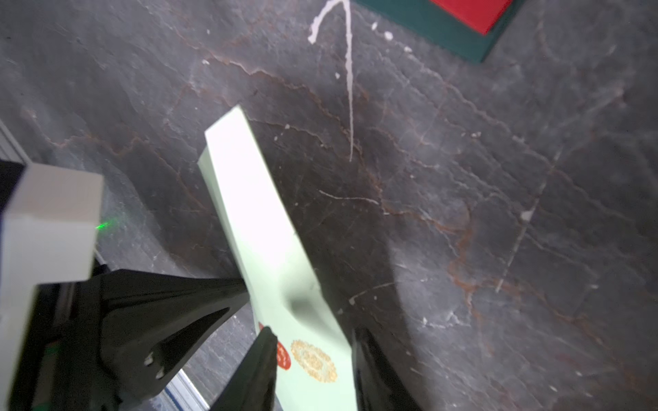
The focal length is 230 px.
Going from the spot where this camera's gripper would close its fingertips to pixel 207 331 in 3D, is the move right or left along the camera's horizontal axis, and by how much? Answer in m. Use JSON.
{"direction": "left", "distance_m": 0.079}

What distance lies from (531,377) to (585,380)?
0.018 metres

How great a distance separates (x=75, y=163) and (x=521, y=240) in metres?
0.337

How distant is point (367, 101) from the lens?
3.99 inches

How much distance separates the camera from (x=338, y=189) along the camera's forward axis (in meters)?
0.119

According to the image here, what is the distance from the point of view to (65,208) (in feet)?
0.302

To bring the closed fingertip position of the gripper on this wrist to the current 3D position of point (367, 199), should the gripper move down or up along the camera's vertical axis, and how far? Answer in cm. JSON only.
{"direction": "up", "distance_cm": 5.4}

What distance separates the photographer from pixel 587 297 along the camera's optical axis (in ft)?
0.295

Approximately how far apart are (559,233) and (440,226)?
0.040 meters

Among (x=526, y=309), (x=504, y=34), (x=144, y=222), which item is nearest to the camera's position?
(x=504, y=34)

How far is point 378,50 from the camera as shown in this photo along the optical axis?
0.309 ft

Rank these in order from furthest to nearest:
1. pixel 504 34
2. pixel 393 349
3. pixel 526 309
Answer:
pixel 393 349, pixel 526 309, pixel 504 34

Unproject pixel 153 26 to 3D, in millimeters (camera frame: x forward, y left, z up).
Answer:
(135, 96, 99)

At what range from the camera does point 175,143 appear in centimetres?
15.6

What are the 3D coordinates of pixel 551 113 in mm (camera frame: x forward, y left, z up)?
(79, -81, 30)

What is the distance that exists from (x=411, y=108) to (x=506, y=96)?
0.104ft

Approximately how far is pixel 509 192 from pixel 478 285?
1.63 inches

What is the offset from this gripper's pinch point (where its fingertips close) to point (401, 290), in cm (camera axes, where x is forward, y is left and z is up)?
(2.6, -4.4, 0.9)

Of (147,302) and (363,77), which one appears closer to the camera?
(363,77)

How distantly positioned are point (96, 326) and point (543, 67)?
0.226 m

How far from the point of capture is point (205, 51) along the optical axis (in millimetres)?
127

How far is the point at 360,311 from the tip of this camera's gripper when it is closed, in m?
0.047

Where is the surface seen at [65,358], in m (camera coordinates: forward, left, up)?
(0.115, 0.125, -0.071)

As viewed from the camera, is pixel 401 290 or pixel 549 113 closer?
pixel 549 113

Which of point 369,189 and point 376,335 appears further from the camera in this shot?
point 376,335

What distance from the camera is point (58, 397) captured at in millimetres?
105

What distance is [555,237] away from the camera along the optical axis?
3.50 inches
